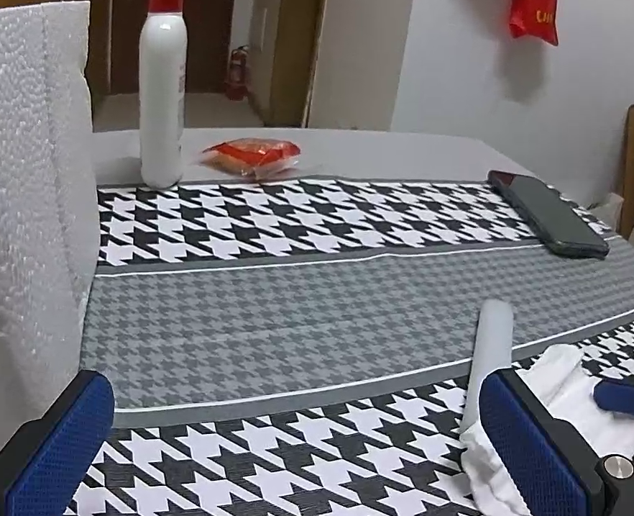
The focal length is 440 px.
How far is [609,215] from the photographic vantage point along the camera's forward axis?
179.7 centimetres

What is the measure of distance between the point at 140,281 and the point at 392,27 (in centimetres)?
137.7

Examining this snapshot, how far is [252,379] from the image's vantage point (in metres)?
0.206

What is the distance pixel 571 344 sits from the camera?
10.08 inches

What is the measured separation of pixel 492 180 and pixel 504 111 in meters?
1.236

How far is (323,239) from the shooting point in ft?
1.069

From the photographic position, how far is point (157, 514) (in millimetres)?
139

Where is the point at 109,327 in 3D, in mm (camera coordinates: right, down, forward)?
(-111, 38, 218)

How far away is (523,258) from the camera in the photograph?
13.58 inches

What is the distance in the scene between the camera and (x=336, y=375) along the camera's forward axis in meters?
0.217

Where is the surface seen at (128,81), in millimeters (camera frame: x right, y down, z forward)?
(-1618, -1517, 3354)

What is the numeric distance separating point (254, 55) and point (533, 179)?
3.200 meters

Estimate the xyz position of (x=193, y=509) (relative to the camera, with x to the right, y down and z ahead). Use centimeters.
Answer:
(-4.6, 9.6, 14.4)

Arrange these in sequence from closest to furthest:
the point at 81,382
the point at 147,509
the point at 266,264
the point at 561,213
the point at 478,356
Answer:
the point at 81,382 → the point at 147,509 → the point at 478,356 → the point at 266,264 → the point at 561,213

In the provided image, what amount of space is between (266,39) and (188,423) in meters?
3.162

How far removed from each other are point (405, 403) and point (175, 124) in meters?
0.273

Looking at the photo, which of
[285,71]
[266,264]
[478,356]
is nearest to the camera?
[478,356]

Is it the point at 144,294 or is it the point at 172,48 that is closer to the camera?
the point at 144,294

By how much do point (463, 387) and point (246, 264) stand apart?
0.155 m

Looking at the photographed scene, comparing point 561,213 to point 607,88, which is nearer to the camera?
point 561,213

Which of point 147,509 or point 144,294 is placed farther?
point 144,294

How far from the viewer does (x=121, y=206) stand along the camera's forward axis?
32.5 cm

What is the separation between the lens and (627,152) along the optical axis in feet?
5.869
